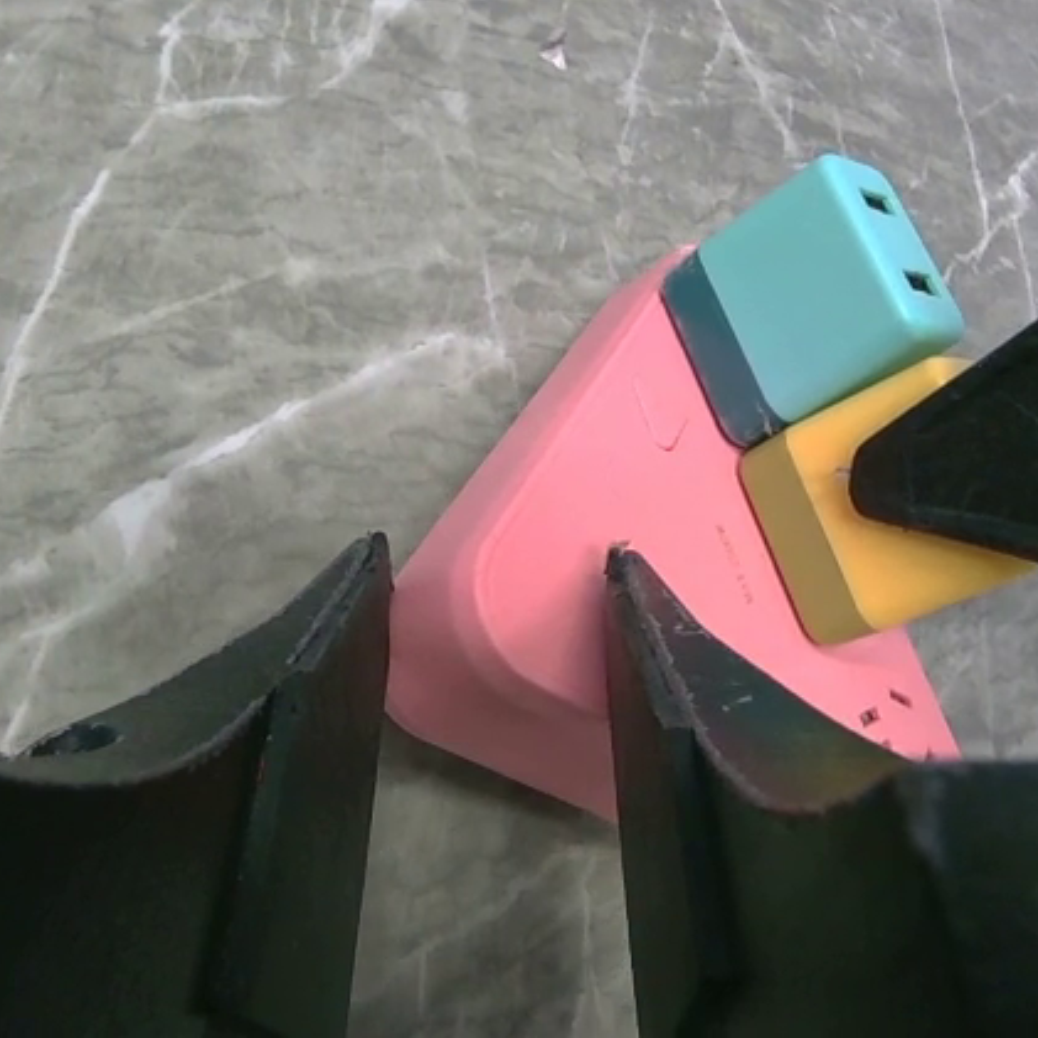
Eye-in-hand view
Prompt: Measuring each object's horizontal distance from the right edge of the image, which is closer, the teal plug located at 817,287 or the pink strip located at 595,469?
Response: the teal plug

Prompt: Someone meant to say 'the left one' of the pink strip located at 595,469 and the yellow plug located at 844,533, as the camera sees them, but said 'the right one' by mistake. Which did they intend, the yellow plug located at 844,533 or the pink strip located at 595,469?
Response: the pink strip

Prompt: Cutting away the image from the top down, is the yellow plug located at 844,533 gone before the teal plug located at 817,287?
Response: no

